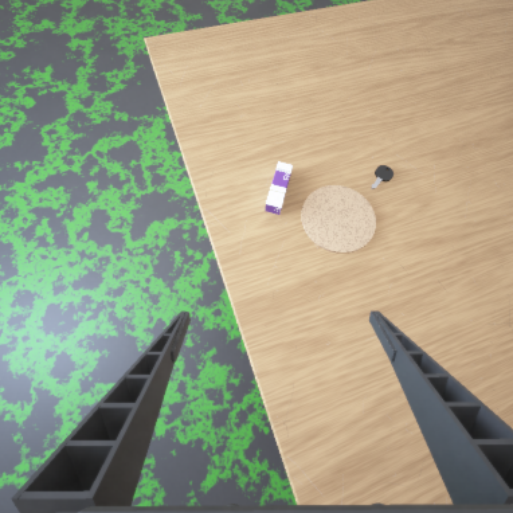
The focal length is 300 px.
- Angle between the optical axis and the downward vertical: 20 deg
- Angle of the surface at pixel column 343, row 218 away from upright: 90 deg
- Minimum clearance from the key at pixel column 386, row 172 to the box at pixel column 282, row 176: 12 centimeters
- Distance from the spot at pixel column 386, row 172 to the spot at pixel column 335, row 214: 11 centimeters
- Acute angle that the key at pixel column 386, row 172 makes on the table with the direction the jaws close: 70 deg
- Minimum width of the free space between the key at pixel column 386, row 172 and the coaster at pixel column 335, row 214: 2 centimeters
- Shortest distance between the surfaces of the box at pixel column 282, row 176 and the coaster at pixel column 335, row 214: 3 centimeters
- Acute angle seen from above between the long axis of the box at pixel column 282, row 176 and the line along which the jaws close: 75 deg
